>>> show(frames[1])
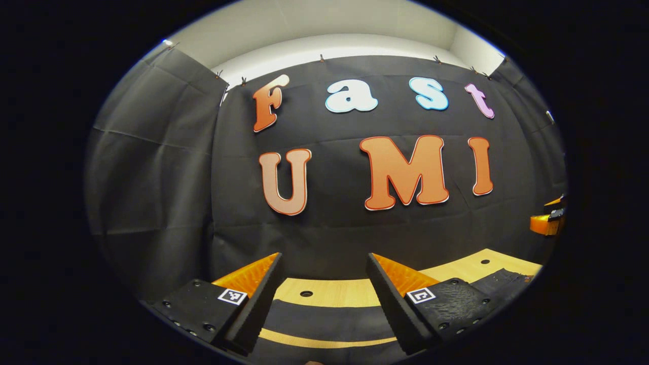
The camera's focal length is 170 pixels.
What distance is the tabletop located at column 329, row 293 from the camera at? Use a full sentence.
By my estimate, the tabletop located at column 329, row 293 is 22.0 inches from the camera.
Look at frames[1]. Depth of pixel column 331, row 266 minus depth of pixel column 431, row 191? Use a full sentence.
The depth offset of pixel column 331, row 266 relative to pixel column 431, row 191 is 5.4 inches.
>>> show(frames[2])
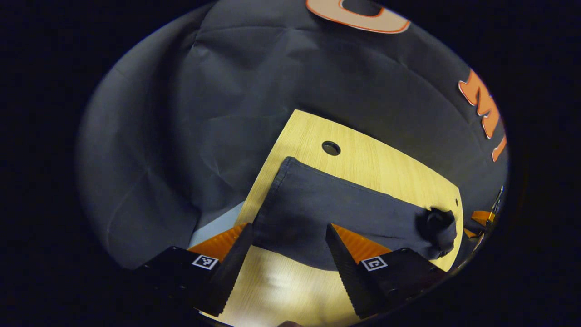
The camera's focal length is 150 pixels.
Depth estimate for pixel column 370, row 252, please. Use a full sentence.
The distance between the lens and pixel column 370, row 252 is 2.9 inches.
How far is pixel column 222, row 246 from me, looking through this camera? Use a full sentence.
The camera depth at pixel column 222, row 246 is 3.3 inches.
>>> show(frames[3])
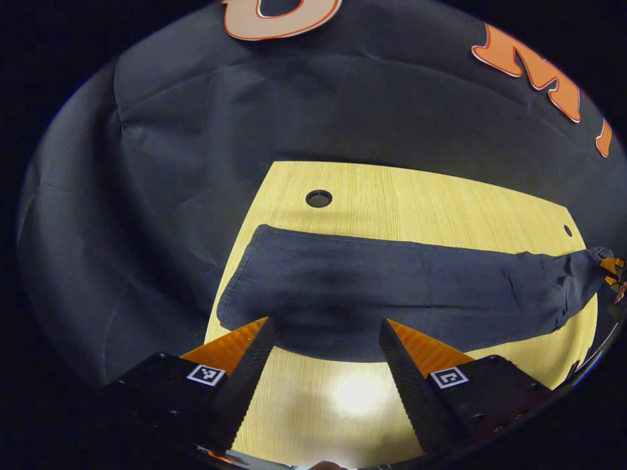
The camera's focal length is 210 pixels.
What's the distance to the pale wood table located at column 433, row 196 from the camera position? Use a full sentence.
The pale wood table located at column 433, row 196 lies at roughly 16.4 inches from the camera.
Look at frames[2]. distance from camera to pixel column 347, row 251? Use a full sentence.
The camera depth at pixel column 347, row 251 is 3.2 inches.
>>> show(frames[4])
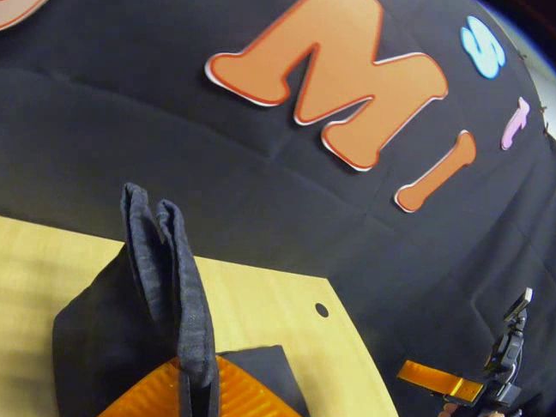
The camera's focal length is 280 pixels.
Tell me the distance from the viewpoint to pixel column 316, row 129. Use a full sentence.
Pixel column 316, row 129 sits 17.2 inches from the camera.
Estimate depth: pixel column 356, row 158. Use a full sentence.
In this image, the depth of pixel column 356, row 158 is roughly 20.2 inches.
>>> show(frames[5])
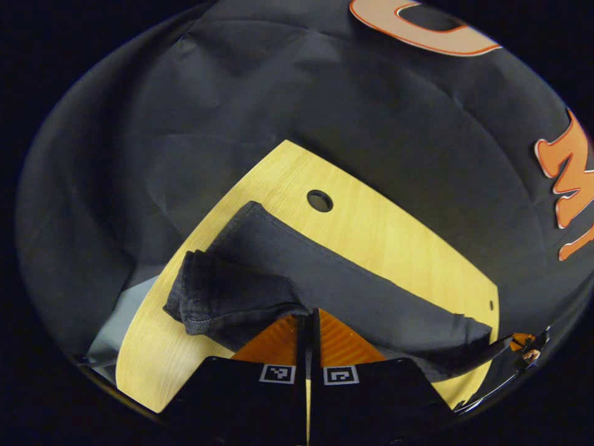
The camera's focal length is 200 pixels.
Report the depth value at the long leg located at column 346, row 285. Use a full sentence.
The long leg located at column 346, row 285 has a depth from the camera of 11.7 inches.
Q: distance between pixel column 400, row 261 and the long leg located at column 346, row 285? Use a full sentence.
A straight line from pixel column 400, row 261 to the long leg located at column 346, row 285 would be 7.0 inches long.
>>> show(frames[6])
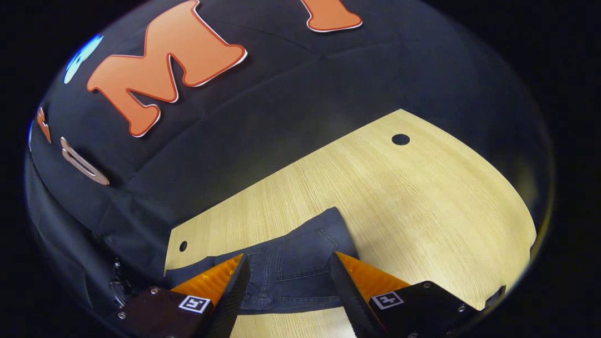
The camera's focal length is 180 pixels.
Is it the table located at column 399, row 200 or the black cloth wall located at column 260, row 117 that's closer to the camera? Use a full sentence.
Depth-wise, of the table located at column 399, row 200 and the black cloth wall located at column 260, row 117, the nearer is the table.
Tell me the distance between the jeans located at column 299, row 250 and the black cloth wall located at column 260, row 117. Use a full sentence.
As the crow flies, the jeans located at column 299, row 250 to the black cloth wall located at column 260, row 117 is 13.9 inches.
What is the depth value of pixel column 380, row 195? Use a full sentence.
In camera coordinates, pixel column 380, row 195 has a depth of 13.7 inches.
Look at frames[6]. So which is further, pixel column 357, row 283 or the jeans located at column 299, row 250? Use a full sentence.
Of pixel column 357, row 283 and the jeans located at column 299, row 250, the one farther from the camera is the jeans located at column 299, row 250.
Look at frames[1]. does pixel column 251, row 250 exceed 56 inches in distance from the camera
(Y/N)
N
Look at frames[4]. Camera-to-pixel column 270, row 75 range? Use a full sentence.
Relative to the camera, pixel column 270, row 75 sits at a depth of 13.4 inches.
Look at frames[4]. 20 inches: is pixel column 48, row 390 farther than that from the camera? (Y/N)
N
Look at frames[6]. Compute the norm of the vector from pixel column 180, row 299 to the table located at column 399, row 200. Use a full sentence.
From pixel column 180, row 299 to the table located at column 399, row 200 it is 14.8 inches.
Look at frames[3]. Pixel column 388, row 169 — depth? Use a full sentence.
Pixel column 388, row 169 has a depth from the camera of 18.4 inches.
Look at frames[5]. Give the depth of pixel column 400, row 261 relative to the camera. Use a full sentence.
Pixel column 400, row 261 sits 15.3 inches from the camera.
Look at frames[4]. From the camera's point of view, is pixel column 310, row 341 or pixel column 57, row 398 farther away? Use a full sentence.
Of pixel column 57, row 398 and pixel column 310, row 341, the one sitting further away is pixel column 310, row 341.
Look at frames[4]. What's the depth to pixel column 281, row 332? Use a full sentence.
Pixel column 281, row 332 lies at roughly 23.8 inches from the camera.
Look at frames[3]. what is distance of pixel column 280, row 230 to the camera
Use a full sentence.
The camera's distance to pixel column 280, row 230 comes out to 14.7 inches.
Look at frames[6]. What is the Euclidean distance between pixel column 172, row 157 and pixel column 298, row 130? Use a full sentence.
In the real scene, pixel column 172, row 157 and pixel column 298, row 130 are separated by 14.4 inches, point to point.
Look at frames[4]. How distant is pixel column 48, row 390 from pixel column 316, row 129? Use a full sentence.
The distance separating pixel column 316, row 129 and pixel column 48, row 390 is roughly 23.6 inches.
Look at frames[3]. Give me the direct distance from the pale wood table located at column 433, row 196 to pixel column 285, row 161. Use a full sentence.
The estimated distance from pixel column 285, row 161 to the pale wood table located at column 433, row 196 is 14.5 inches.
